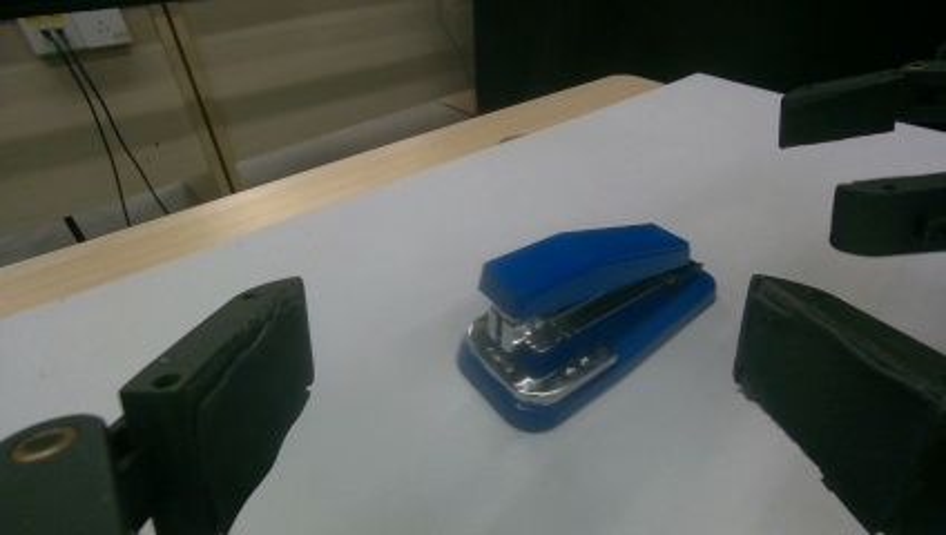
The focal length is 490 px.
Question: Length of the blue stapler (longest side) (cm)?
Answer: Approx. 11.5 cm.

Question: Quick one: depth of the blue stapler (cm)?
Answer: Approx. 19.5 cm.

